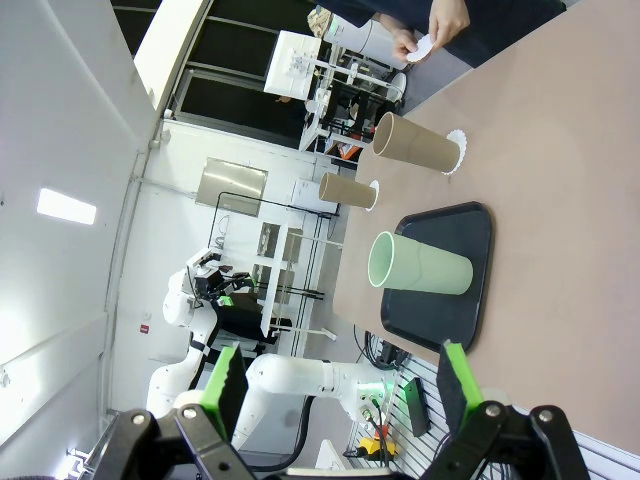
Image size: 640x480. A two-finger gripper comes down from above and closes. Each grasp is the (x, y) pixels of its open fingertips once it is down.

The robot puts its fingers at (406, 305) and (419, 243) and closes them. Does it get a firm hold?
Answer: No

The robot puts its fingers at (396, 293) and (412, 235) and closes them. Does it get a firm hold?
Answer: Yes

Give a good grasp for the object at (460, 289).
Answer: [[398, 293], [409, 234]]

